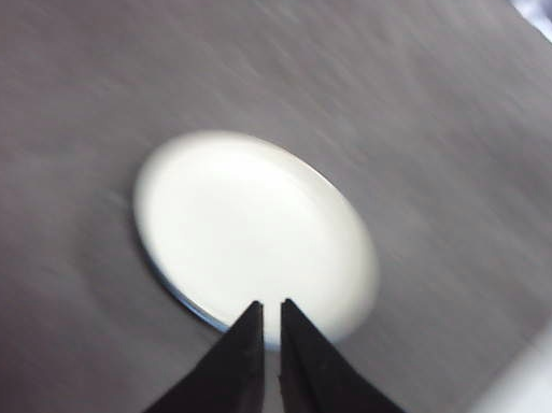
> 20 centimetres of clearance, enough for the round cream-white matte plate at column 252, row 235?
no
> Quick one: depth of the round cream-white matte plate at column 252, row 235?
45.2 centimetres
